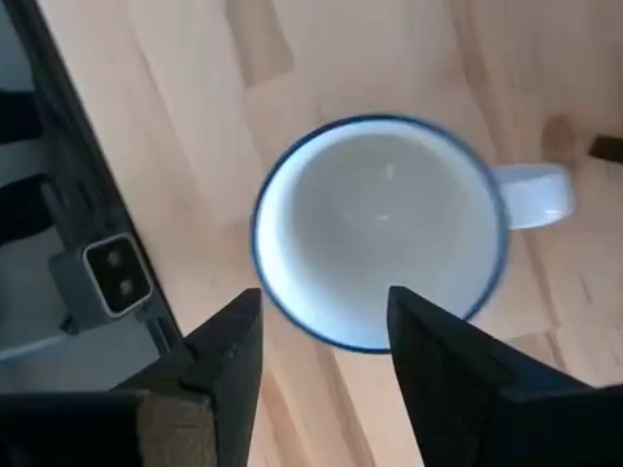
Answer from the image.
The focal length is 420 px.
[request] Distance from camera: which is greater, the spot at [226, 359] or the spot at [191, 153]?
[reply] Seen from the camera, of the spot at [226, 359] and the spot at [191, 153] the further one is the spot at [191, 153].
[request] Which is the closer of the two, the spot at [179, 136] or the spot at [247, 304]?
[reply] The nearer to the camera, of the spot at [179, 136] and the spot at [247, 304], is the spot at [247, 304].
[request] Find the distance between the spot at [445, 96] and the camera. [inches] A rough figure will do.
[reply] The camera depth at the spot at [445, 96] is 9 in.
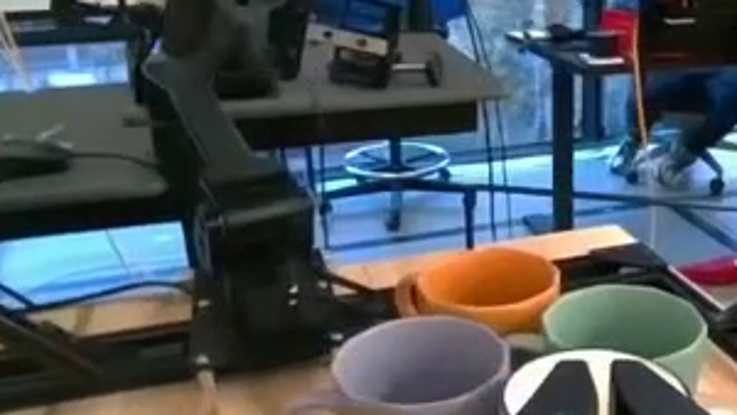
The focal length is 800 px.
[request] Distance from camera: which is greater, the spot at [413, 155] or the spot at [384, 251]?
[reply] Seen from the camera, of the spot at [413, 155] and the spot at [384, 251] the further one is the spot at [413, 155].
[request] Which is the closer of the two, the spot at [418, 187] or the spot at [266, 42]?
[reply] The nearer to the camera, of the spot at [418, 187] and the spot at [266, 42], is the spot at [266, 42].
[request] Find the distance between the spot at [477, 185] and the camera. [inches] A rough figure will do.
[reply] The camera depth at the spot at [477, 185] is 132 in.
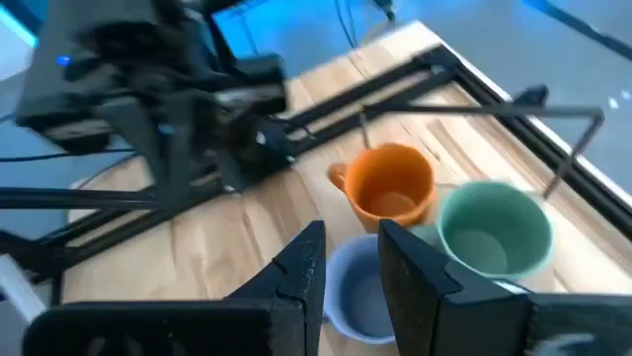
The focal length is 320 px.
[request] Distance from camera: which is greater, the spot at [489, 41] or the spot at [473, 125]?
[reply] Seen from the camera, of the spot at [489, 41] and the spot at [473, 125] the further one is the spot at [489, 41].
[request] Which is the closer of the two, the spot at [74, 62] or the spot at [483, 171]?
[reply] The nearer to the camera, of the spot at [74, 62] and the spot at [483, 171], is the spot at [74, 62].
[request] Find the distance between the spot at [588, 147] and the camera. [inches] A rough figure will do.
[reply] The camera depth at the spot at [588, 147] is 52 in.
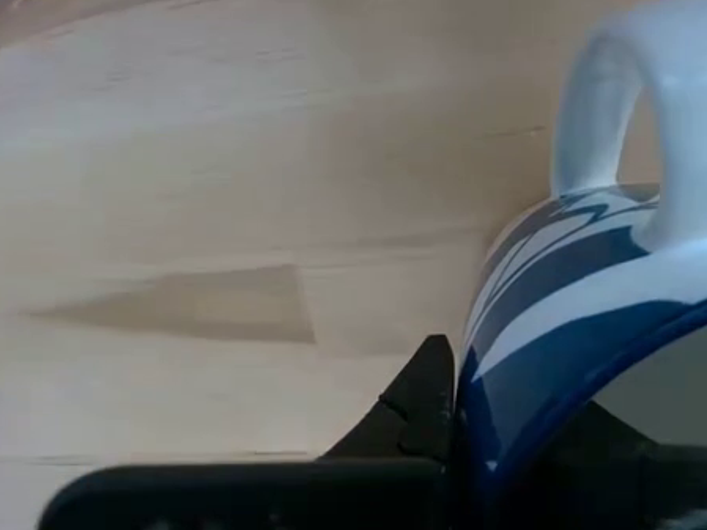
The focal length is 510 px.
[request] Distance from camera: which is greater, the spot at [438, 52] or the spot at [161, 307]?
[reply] Seen from the camera, of the spot at [438, 52] and the spot at [161, 307] the further one is the spot at [161, 307].
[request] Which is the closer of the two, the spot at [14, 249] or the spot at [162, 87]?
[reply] The nearer to the camera, of the spot at [14, 249] and the spot at [162, 87], is the spot at [162, 87].
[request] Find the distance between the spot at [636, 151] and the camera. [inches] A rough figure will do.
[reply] The camera depth at the spot at [636, 151] is 5 in.
